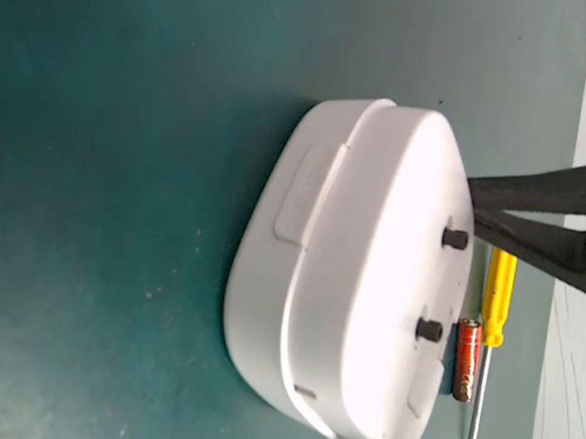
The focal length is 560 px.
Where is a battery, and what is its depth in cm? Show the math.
Position in the image: (468, 343)
Opposite edges: (463, 402), (471, 319)
Span in pixels = sqrt((471 - 463)^2 + (402 - 319)^2) = 83 px
True span: about 4.9 cm
Distance from the camera = focal length * true span / span in pixels = 560 * 4.9 / 83 = 33.1 cm
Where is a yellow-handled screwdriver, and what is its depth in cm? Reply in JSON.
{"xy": [496, 301], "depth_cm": 38.2}
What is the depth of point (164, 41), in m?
0.119
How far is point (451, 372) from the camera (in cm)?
34.7
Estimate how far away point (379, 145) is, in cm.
14.8
